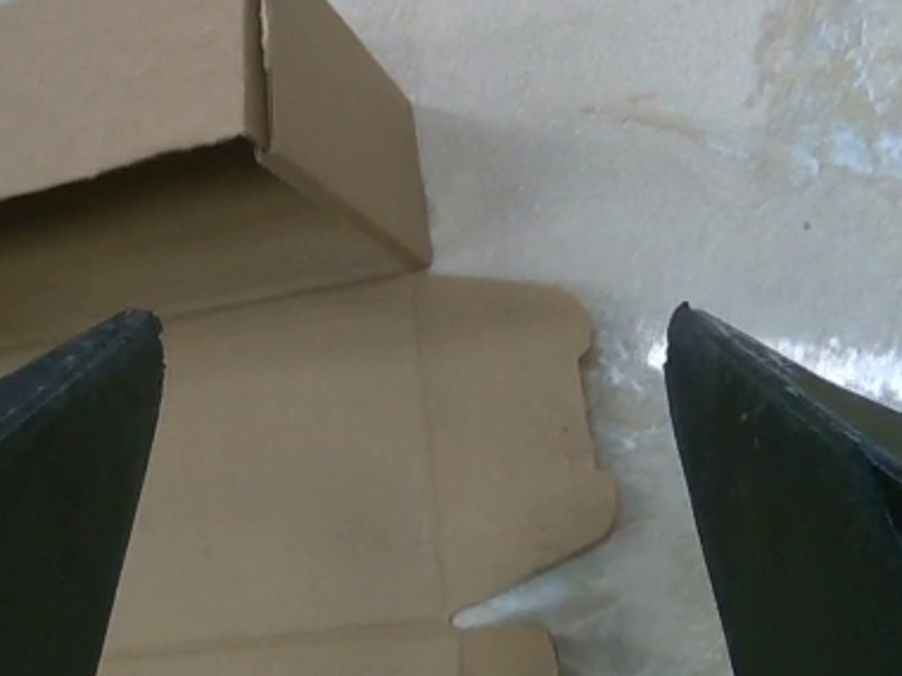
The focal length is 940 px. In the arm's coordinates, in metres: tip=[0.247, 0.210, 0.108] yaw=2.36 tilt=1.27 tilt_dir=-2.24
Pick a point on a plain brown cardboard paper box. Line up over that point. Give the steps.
Plain brown cardboard paper box: at (164, 134)
Where the gripper would land: (544, 418)
Gap right in the image: about -0.048 m
Gap up in the image: about 0.041 m
Image right, in the arm's axes = (cos(yaw), sin(yaw)) = (cos(2.36), sin(2.36)) = (-0.710, 0.704)
Image up, in the arm's axes = (-sin(yaw), cos(yaw)) = (-0.704, -0.710)
Move = gap right * image right + gap up * image up = -0.048 * (-0.710, 0.704) + 0.041 * (-0.704, -0.710) = (0.005, -0.063) m
Target = tip + move = (0.247, 0.210) + (0.005, -0.063) = (0.252, 0.147) m
Distance to move = sqrt(0.005^2 + (-0.063)^2) = 0.063 m
Already lined up (within 0.02 m)? 0.063 >= 0.02, so no
